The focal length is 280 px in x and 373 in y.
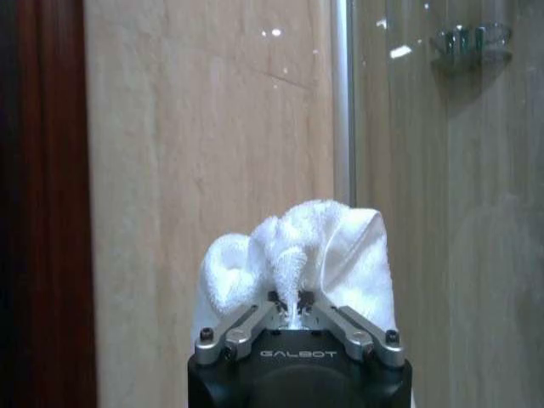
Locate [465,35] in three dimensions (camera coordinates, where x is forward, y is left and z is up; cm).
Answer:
(110.7, -77.0, 51.6)

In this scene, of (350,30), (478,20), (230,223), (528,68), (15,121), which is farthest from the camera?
(478,20)

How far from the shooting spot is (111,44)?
0.351 metres

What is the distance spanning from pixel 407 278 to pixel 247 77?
30.05 inches

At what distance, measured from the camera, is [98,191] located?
33.9cm

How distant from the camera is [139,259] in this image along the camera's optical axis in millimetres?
371

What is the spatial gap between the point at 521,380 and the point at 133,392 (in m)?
1.343

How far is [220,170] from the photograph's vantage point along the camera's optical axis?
0.453 m

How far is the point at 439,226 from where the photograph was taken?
114.9 cm

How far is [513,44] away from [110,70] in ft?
4.520

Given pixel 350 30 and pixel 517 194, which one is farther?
pixel 517 194

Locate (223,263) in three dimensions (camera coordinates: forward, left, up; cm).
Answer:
(19.7, 3.7, -3.1)

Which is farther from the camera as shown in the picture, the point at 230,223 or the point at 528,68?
the point at 528,68

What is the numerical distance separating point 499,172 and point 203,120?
3.936ft

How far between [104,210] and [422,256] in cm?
103.3

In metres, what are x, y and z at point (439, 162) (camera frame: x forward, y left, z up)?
(1.157, -0.695, 0.135)

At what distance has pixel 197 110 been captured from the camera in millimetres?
427

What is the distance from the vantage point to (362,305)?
0.179 m

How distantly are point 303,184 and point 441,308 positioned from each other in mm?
943

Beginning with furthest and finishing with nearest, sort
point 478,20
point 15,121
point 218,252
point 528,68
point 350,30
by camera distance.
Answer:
1. point 478,20
2. point 528,68
3. point 350,30
4. point 15,121
5. point 218,252

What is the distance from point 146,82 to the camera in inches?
14.90

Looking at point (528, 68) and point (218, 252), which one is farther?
point (528, 68)

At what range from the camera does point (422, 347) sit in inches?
40.26
